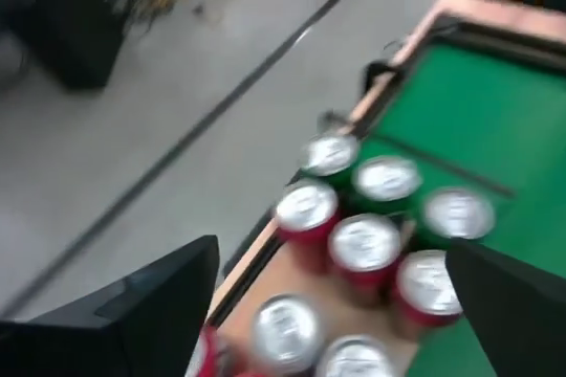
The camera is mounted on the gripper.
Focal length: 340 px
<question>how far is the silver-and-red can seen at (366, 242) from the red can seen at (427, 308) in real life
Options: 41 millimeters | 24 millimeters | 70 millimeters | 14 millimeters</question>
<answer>70 millimeters</answer>
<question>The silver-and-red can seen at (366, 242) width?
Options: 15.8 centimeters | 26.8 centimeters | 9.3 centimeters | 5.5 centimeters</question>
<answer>5.5 centimeters</answer>
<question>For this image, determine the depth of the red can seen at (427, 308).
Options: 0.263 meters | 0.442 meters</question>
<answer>0.263 meters</answer>
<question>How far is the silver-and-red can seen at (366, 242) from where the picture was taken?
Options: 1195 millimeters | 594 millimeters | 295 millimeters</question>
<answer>295 millimeters</answer>
